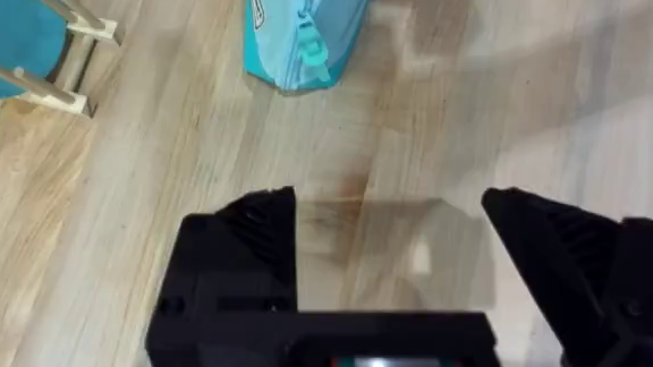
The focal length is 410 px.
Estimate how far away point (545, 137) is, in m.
0.317
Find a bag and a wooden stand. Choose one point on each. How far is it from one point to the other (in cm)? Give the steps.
Bag: pixel (302, 26), depth: about 26.0 cm
Wooden stand: pixel (44, 94), depth: about 32.9 cm
Difference across the image: about 20.6 cm
Depth difference = 32.9 - 26.0 = 6.9 cm
Straight-line distance = sqrt(difference across the image^2 + depth difference^2) = sqrt(20.6^2 + 6.9^2) = 21.7 cm
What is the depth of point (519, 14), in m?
0.336
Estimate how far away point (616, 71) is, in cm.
32.2
